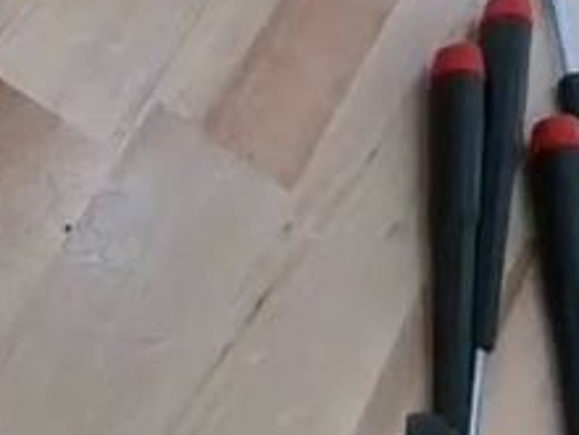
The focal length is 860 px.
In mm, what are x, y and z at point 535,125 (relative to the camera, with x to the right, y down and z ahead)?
(72, -27, 282)

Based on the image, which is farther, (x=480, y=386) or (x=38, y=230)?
(x=480, y=386)

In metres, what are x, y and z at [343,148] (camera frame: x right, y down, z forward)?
(0.014, -0.019, 0.249)

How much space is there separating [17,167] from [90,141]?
0.069 ft

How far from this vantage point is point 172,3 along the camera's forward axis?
0.792ft

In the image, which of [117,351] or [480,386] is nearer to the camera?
[117,351]

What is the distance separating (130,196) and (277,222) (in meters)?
0.041

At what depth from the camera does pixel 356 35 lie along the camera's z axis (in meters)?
0.265

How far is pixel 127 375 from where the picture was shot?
7.84 inches

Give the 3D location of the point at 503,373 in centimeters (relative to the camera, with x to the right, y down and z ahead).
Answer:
(5.8, 4.3, 24.7)

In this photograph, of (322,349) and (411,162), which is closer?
(322,349)

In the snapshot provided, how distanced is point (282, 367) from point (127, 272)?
4.6cm

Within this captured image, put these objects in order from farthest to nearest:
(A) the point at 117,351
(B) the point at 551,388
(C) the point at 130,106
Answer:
(B) the point at 551,388, (C) the point at 130,106, (A) the point at 117,351

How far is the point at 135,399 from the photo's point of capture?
0.649 feet

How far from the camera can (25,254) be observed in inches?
7.80

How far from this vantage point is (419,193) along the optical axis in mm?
256

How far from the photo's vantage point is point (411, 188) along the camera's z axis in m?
0.255

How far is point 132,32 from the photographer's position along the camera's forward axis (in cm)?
23.2

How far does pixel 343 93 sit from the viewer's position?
0.840 feet

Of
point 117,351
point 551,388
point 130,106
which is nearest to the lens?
point 117,351

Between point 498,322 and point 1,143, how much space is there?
144 mm

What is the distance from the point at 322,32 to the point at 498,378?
0.358 ft

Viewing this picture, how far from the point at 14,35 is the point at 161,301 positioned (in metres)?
0.079
